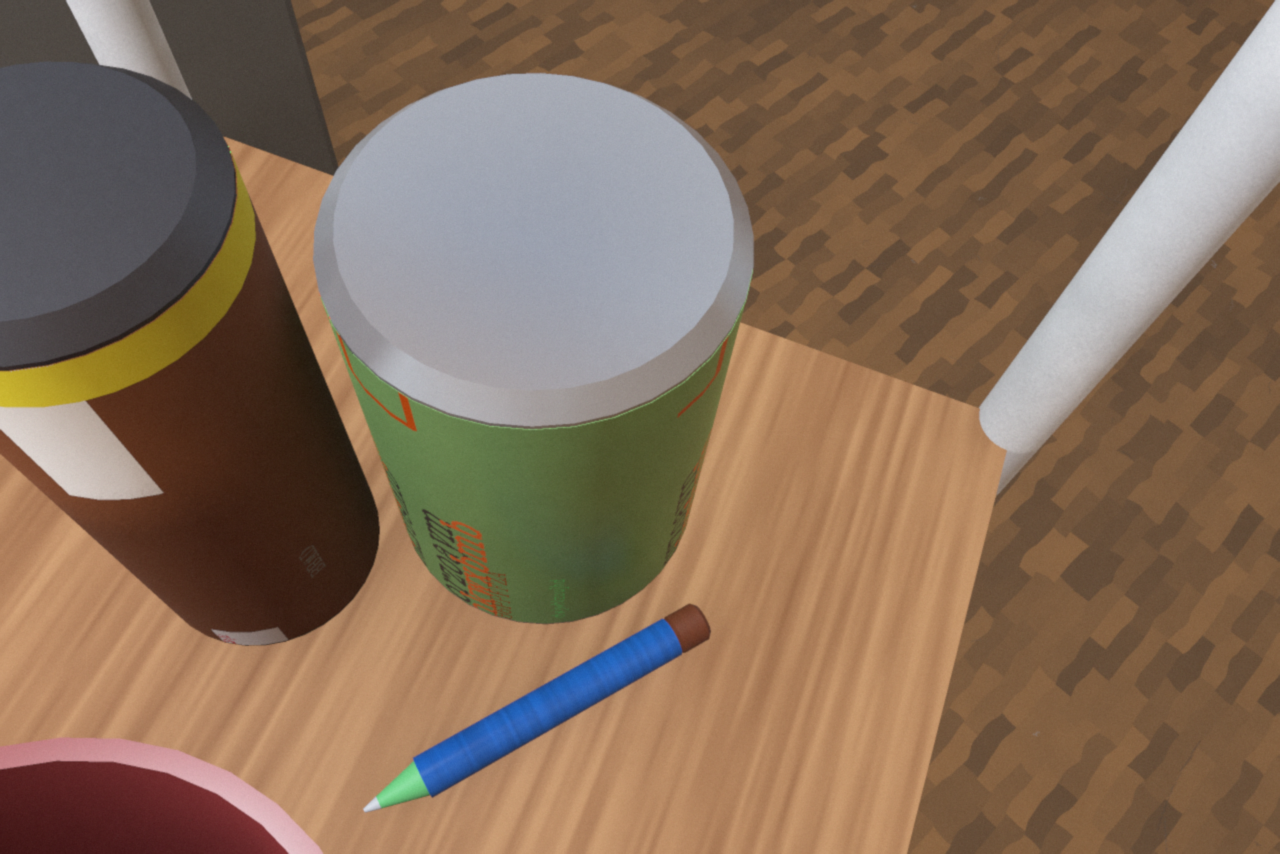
Under 10 cm from the camera, the pen @ 546,707? -> nope
Under 30 cm from the camera, the can @ 537,331? -> yep
Under 29 cm from the camera, the point at 1068,449? -> nope
Under 140 cm from the camera, the point at 920,368? -> yep
Under 40 cm from the camera, the point at 325,135? -> nope
Under 100 cm from the camera, the point at 331,168? -> yep
